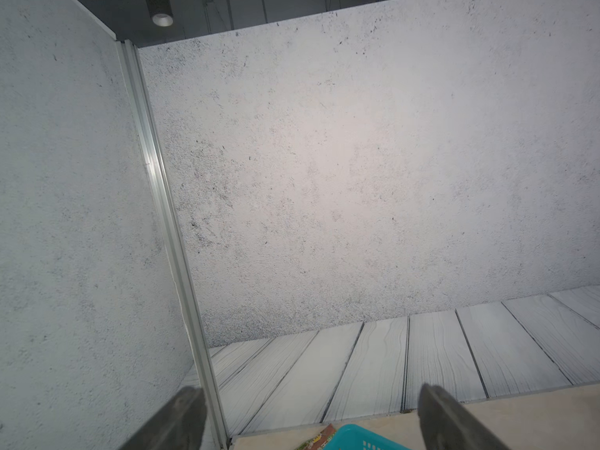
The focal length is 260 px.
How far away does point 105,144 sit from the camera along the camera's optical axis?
1.646 ft

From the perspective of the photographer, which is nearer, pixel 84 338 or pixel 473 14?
pixel 84 338

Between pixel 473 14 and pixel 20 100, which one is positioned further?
pixel 473 14

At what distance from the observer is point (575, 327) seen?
66.7 centimetres

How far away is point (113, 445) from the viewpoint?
1.318ft

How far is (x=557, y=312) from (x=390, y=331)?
448 mm

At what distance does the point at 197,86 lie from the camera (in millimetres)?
609

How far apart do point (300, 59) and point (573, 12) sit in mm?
576

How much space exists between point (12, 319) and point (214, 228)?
1.223 ft

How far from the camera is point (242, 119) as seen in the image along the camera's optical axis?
61.6cm

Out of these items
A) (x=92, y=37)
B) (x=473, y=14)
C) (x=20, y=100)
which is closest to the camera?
(x=20, y=100)

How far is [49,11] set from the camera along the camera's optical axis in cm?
42.7

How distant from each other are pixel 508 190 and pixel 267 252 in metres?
0.591

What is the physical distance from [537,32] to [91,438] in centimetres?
107.5

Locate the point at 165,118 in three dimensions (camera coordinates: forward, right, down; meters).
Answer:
(0.617, -0.304, -0.224)

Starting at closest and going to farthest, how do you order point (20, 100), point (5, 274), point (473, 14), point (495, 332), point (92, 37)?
point (5, 274) < point (20, 100) < point (92, 37) < point (473, 14) < point (495, 332)

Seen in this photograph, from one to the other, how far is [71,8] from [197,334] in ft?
2.057

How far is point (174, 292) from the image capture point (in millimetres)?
639

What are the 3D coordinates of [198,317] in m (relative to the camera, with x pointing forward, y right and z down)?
(0.631, -0.247, 0.212)

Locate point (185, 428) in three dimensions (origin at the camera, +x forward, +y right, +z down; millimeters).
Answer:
(75, -34, 57)

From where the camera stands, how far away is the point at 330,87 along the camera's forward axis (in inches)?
23.73

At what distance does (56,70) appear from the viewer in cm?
42.2
